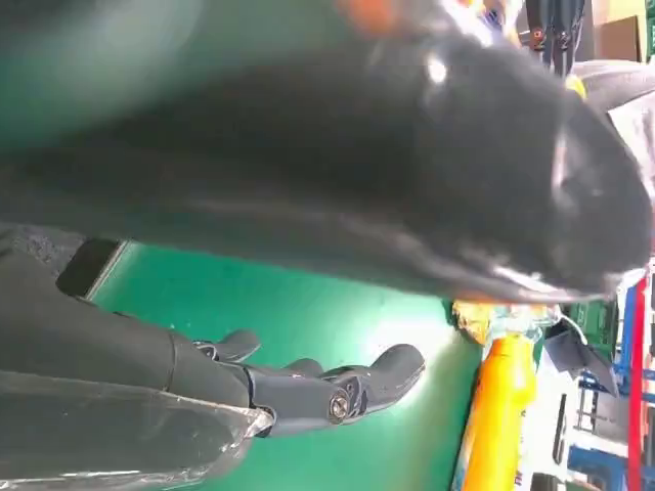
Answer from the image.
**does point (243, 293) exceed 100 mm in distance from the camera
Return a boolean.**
True

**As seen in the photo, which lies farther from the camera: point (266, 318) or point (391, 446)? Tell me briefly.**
Farther: point (391, 446)

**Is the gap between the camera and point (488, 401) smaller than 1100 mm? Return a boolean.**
True

